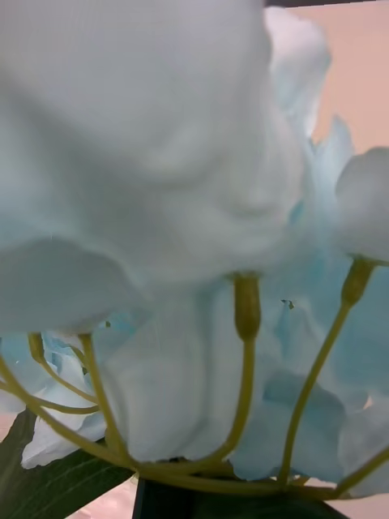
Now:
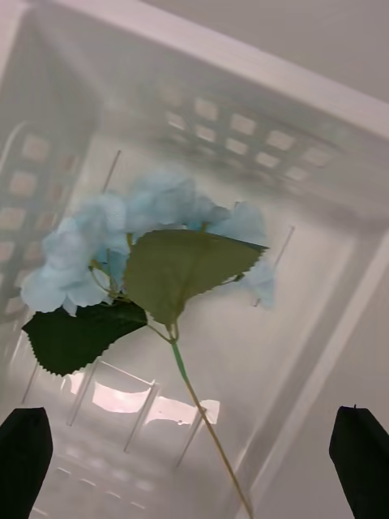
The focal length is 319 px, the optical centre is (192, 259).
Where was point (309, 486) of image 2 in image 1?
out of view
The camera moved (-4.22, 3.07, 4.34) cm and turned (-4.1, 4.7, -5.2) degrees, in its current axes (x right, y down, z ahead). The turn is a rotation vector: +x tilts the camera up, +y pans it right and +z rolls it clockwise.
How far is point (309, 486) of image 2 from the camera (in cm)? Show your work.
In image 1: out of view, so can't triangulate
Depth ≈ 29.5 cm
